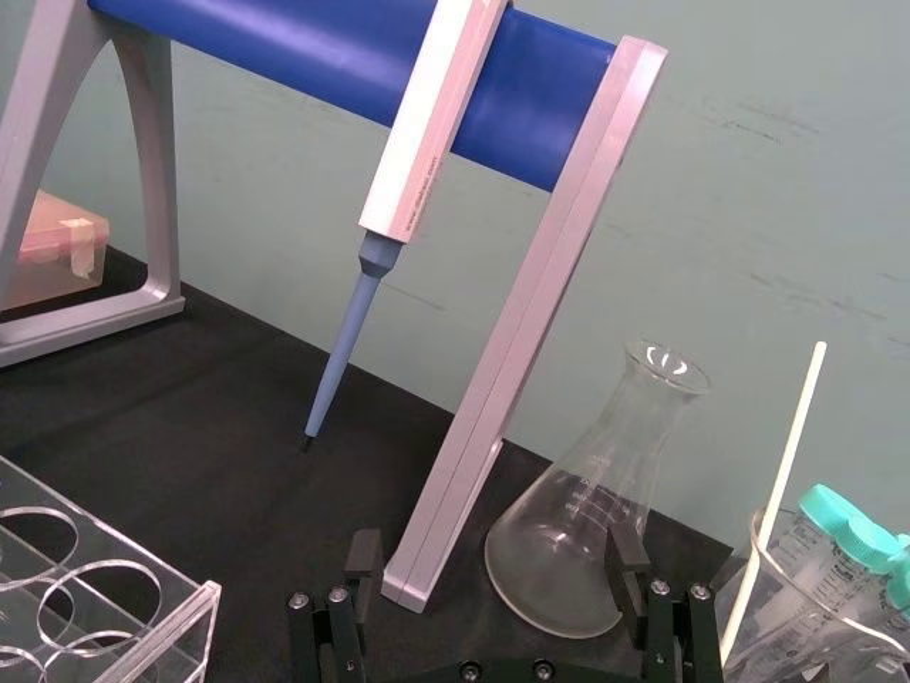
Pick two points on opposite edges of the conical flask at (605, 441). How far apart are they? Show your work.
True span ≈ 15.5 cm
Opposite edges: (534, 625), (645, 341)
Span in the image = √((645 − 534)² + (625 − 341)²) = 305 px
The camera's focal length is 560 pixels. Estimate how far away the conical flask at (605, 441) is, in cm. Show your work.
Distance = focal length × true span / span in the image = 560 × 15.5 / 305 = 28.5 cm
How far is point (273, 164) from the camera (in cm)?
73.1
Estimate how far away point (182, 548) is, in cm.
26.6
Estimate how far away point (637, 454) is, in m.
0.261
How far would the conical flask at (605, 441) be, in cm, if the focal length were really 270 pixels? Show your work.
Distance = focal length × true span / span in the image = 270 × 15.5 / 305 = 13.7 cm
